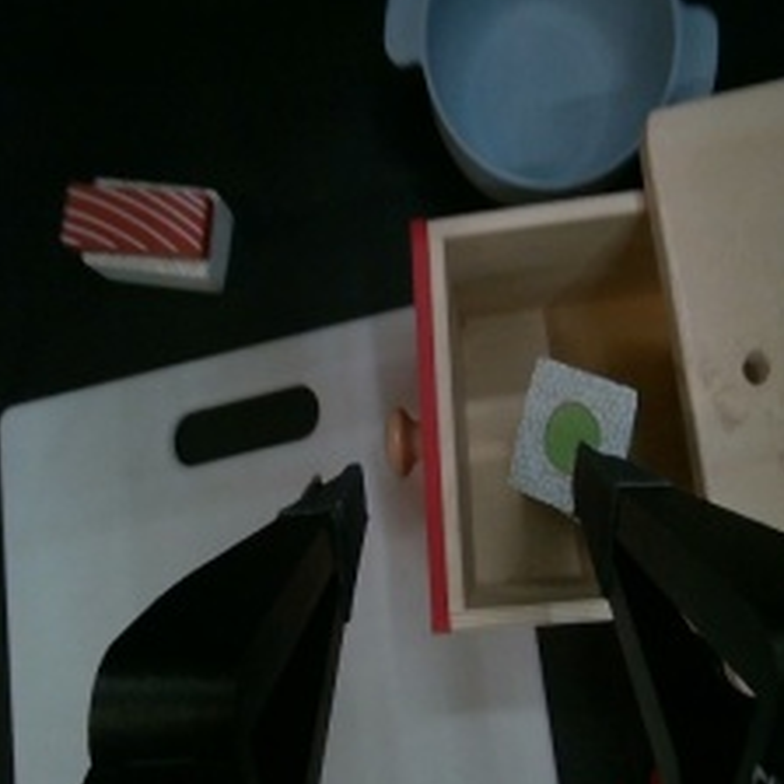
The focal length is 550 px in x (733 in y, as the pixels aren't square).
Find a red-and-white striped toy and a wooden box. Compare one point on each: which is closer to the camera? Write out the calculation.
Red-and-white striped toy: pixel (148, 225), depth ≈ 30.8 cm
Wooden box: pixel (782, 253), depth ≈ 19.1 cm
Compare the depths: 19.1 < 30.8
Closer: wooden box
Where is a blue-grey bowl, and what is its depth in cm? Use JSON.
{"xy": [554, 61], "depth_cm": 32.9}
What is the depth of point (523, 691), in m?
0.284
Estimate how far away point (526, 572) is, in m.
0.290
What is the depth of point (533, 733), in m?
0.281
